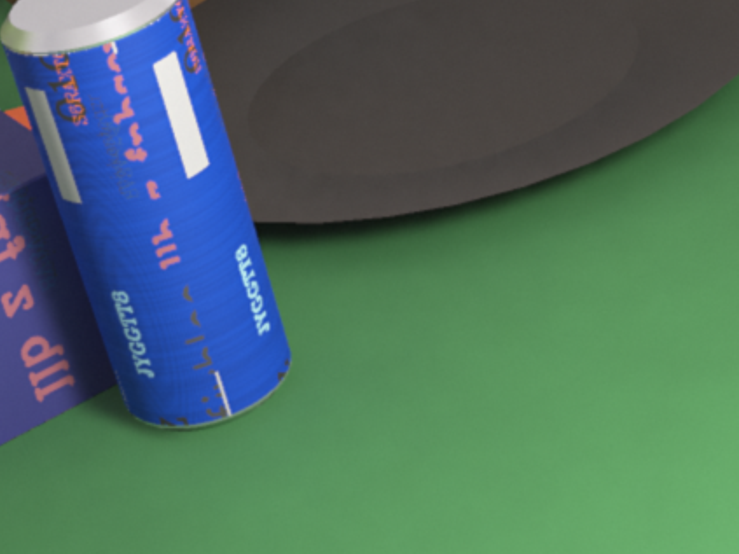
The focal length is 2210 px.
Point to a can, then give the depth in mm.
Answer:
(149, 193), 616 mm

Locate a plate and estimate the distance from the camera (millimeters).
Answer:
(477, 49), 835 millimeters

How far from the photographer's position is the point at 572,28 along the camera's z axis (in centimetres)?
83.2

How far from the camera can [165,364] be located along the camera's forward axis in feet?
2.113

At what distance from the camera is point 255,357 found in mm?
653

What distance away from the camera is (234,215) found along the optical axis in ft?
2.090

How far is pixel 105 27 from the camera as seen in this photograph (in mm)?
594

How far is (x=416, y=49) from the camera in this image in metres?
0.848

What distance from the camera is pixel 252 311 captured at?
25.52 inches

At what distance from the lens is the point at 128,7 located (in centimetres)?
59.8
